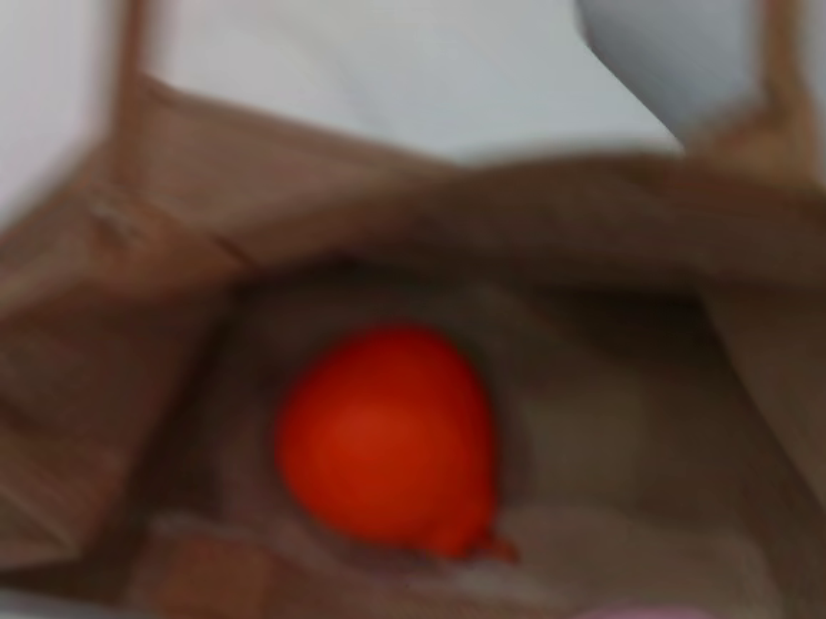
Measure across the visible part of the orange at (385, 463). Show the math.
True size ≈ 8.6 cm
Opposite edges: (385, 326), (385, 543)
Apparent size = 543 - 326 = 217 px
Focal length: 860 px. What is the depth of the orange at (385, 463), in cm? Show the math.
Depth = focal length × true size / apparent size = 860 × 8.6 / 217 = 34.1 cm
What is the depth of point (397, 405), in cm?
32.3
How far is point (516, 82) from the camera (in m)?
0.498
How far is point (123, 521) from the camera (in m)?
0.327
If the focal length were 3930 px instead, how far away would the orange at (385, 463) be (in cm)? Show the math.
Depth = focal length × true size / apparent size = 3930 × 8.6 / 217 = 155.8 cm
